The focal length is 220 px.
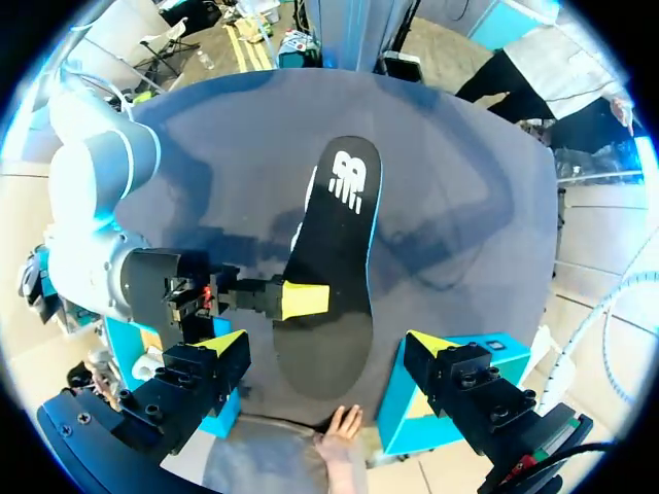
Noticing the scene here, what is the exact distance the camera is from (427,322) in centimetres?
46.1

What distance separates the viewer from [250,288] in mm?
156

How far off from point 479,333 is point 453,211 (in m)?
0.34

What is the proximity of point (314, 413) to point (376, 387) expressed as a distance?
7.56 inches

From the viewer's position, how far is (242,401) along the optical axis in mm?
490

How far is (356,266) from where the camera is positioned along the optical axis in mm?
172

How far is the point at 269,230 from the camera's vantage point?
17.46 inches

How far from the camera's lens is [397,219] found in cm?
43.9

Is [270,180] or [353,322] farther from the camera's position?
[270,180]

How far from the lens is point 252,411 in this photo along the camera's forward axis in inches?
19.41

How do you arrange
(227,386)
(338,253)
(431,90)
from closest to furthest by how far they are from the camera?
(227,386), (338,253), (431,90)

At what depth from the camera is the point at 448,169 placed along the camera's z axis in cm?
42.5

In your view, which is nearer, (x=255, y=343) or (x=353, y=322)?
(x=353, y=322)

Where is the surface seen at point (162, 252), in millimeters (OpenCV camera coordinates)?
(-141, 0, 146)

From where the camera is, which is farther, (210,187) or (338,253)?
(210,187)

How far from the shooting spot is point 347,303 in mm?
174

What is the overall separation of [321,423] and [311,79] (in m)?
0.93

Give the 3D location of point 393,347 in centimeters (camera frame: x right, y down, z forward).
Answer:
(15.7, 22.6, 46.7)

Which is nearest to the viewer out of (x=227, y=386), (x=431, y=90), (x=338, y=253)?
(x=227, y=386)

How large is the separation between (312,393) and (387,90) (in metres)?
0.60

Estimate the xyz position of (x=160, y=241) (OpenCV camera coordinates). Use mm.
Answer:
(-441, -29, 448)

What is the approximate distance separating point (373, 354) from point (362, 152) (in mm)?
445

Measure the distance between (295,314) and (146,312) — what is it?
0.433 feet
